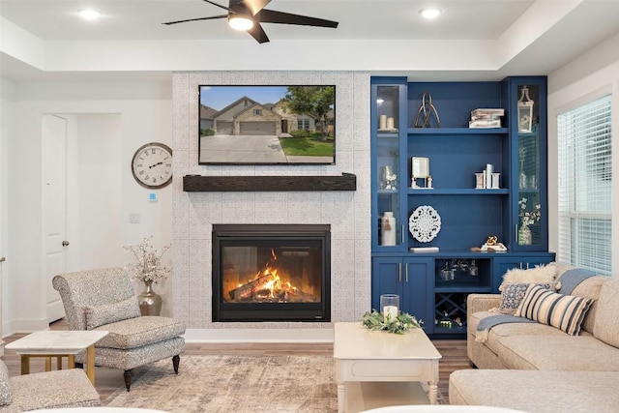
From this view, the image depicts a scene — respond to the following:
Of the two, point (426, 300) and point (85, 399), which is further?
point (426, 300)

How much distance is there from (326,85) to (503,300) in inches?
96.4

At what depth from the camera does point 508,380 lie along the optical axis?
274cm

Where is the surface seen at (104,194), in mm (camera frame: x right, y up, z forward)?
(-2412, 137, 6836)

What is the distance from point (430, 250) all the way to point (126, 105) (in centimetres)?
332

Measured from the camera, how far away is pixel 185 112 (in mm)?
5379

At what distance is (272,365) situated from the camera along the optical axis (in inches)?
180

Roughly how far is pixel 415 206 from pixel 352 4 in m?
2.26

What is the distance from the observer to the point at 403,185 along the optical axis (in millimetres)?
5535

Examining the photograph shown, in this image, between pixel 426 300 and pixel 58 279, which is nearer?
pixel 58 279

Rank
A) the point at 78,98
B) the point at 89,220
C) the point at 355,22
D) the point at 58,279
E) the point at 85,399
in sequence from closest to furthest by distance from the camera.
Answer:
the point at 85,399, the point at 58,279, the point at 355,22, the point at 78,98, the point at 89,220

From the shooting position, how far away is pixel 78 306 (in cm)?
404

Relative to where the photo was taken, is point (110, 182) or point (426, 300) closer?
point (426, 300)

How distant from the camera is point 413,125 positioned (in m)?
5.83

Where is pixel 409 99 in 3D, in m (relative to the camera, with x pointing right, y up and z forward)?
(1.01, 1.09, 5.87)

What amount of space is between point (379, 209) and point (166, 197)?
2102 millimetres

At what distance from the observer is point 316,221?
5.39 metres

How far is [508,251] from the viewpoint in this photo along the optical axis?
5.54 m

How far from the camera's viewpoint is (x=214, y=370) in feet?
14.5

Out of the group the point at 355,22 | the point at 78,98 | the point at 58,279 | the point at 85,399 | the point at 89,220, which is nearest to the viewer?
the point at 85,399

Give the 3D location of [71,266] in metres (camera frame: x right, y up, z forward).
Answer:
(-2.76, -0.69, 6.71)

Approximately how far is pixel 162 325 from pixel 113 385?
0.52 metres

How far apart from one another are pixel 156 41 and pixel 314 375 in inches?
129
